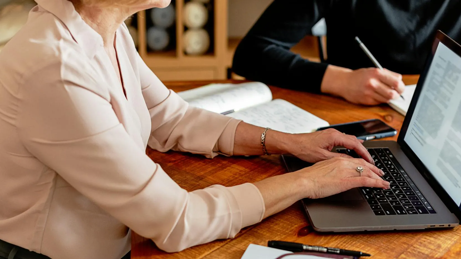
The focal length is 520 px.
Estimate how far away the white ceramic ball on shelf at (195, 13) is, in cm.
259.4
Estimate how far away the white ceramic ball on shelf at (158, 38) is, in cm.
266.6
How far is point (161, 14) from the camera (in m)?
2.605
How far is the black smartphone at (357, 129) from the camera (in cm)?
131.9
